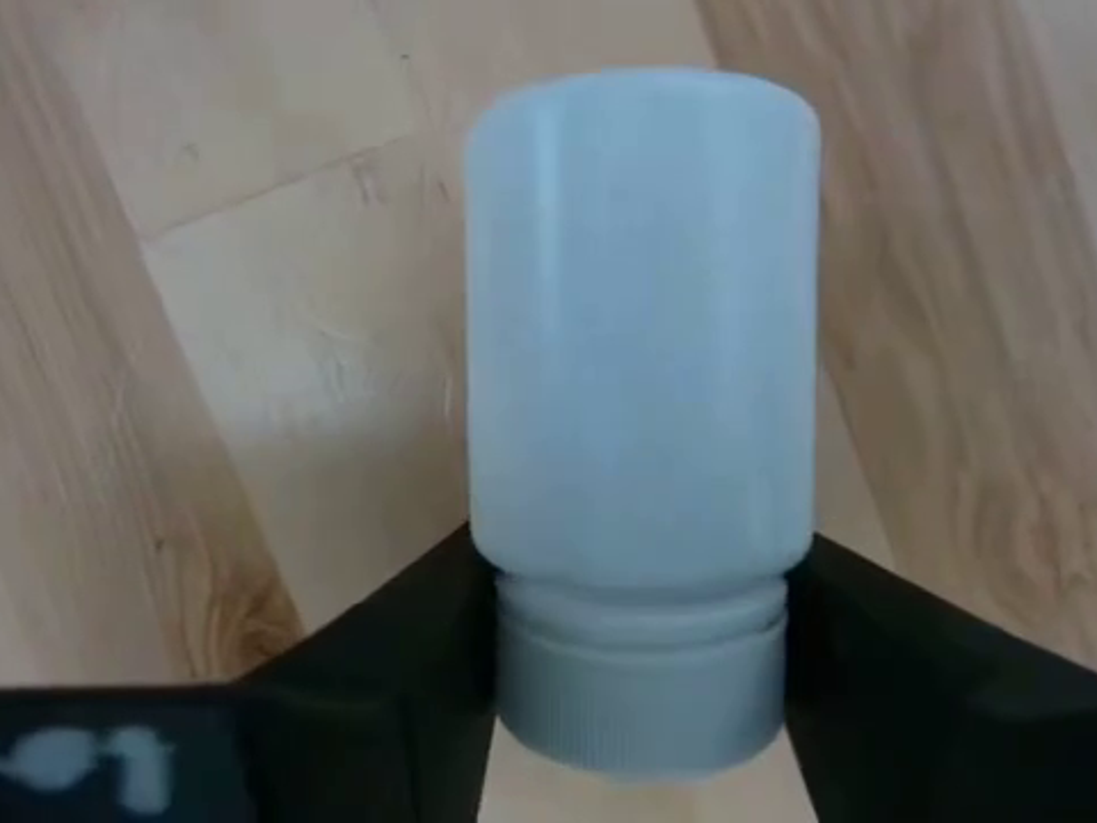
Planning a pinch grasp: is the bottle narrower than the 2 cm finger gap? No.
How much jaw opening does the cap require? 1.9 cm.
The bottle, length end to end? 7.0 cm.
